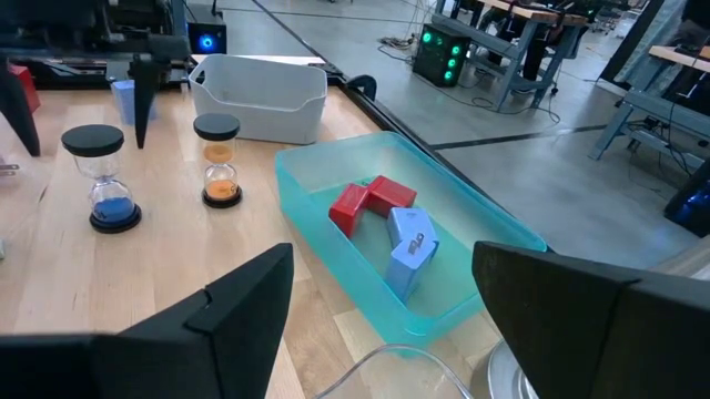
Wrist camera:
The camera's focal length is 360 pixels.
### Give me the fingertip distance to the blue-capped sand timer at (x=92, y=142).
0.321 m.

